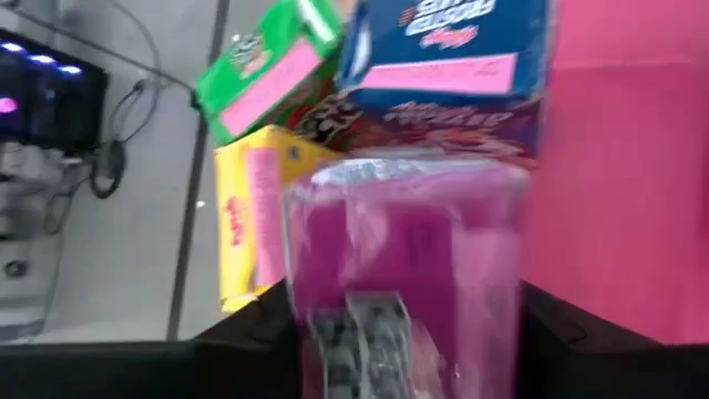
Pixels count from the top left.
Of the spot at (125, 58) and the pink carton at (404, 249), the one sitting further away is the spot at (125, 58).
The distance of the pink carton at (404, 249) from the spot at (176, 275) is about 70 inches.
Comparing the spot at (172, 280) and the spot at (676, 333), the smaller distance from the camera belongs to the spot at (676, 333).
